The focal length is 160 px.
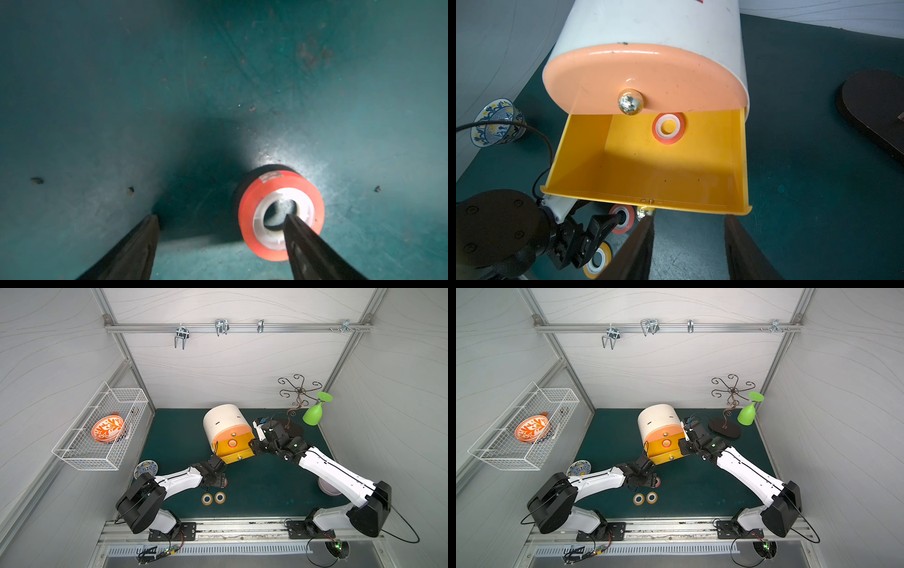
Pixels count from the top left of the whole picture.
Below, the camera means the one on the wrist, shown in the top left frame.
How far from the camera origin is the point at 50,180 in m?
0.08

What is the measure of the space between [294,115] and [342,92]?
0.03 meters

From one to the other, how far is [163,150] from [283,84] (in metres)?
0.07

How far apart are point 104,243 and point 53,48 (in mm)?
99

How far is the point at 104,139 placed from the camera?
0.269ft

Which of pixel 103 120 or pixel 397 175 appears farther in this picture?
pixel 397 175

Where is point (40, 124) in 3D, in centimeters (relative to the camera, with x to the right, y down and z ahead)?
(-9.0, -0.6, 7.7)

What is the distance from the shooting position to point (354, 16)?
0.09 metres

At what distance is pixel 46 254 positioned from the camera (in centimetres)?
8.7

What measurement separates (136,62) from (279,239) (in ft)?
0.41

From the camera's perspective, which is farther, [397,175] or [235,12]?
[397,175]

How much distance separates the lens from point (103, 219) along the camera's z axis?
88 mm

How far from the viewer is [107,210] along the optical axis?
0.09 m

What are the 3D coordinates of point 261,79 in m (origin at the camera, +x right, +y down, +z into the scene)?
(0.022, -0.029, 0.086)

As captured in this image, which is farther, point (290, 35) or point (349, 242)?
point (349, 242)

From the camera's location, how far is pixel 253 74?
0.09 m

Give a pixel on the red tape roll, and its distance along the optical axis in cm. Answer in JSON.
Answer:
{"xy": [247, 211], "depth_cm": 9.1}

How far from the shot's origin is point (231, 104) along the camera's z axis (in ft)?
0.28
